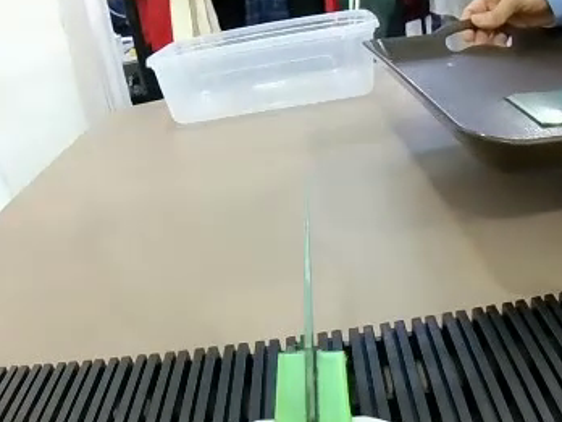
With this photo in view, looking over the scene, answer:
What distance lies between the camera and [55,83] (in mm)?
1923

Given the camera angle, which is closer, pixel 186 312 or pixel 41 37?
pixel 186 312

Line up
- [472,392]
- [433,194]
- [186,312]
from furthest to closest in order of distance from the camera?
[433,194] > [186,312] > [472,392]

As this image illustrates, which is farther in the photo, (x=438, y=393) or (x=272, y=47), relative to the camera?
(x=272, y=47)

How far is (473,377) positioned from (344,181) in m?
0.296

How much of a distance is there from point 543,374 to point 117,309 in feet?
0.881

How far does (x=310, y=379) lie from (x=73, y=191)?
57.0cm

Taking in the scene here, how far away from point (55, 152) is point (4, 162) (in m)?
0.213

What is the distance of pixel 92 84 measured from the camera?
204.8cm

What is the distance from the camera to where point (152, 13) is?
2062 mm

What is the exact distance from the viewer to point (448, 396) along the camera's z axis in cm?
23.8

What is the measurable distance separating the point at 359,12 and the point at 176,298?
2.133 ft

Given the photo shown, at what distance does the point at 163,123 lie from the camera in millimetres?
854

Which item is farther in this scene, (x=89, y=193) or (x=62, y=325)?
(x=89, y=193)

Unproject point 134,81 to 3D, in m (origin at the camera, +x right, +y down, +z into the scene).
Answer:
(-0.670, -0.591, 2.570)

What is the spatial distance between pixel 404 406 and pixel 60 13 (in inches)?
77.37

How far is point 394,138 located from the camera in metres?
0.611

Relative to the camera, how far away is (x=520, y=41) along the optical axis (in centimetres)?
66.5

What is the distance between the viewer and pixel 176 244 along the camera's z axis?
0.456m

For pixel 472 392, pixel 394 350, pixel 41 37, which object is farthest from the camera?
pixel 41 37

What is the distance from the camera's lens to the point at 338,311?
334 millimetres

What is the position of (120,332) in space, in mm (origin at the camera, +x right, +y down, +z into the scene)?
(-101, 75, 350)

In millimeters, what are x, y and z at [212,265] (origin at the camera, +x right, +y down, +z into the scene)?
(-49, 39, 414)
